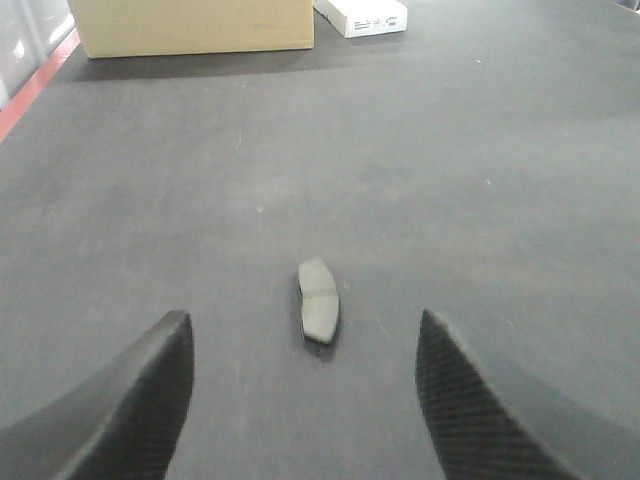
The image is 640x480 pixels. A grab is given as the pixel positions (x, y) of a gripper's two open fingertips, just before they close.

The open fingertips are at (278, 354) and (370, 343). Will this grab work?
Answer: No

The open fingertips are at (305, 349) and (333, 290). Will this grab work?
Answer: No

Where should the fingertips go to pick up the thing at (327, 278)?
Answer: [[288, 306], [349, 301]]

